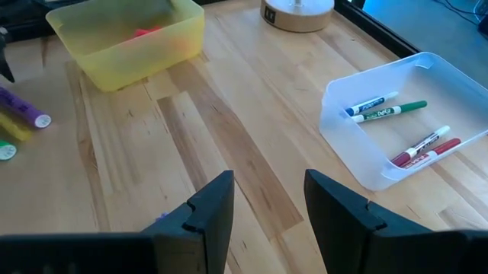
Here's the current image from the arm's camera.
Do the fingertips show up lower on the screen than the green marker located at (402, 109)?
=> yes
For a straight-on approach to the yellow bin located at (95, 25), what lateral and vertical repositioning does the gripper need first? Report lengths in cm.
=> left: 25.2 and up: 8.5
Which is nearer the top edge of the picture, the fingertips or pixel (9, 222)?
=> the fingertips
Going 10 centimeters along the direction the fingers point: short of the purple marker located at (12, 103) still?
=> yes
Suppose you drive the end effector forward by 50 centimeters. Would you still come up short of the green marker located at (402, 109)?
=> no
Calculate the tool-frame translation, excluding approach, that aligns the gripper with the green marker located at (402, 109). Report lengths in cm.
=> right: 20.1 and down: 2.7
